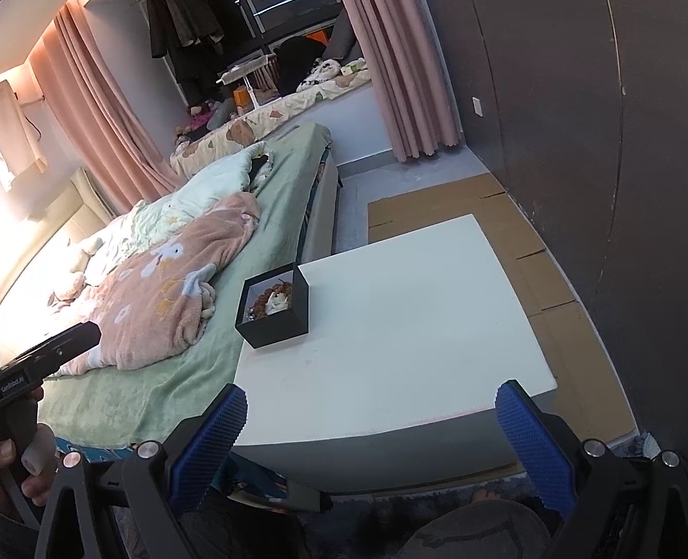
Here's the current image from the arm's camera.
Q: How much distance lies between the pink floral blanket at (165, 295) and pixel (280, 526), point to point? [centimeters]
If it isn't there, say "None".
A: 58.8 cm.
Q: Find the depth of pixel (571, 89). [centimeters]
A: 49.3 cm.
